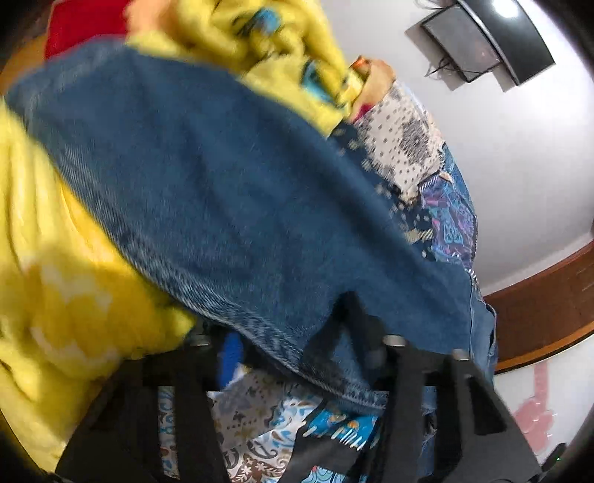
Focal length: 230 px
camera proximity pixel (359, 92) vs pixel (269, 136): pixel (269, 136)
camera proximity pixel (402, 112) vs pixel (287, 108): pixel (287, 108)
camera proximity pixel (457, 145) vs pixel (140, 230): pixel (140, 230)
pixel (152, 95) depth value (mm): 92
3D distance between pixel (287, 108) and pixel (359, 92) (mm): 238
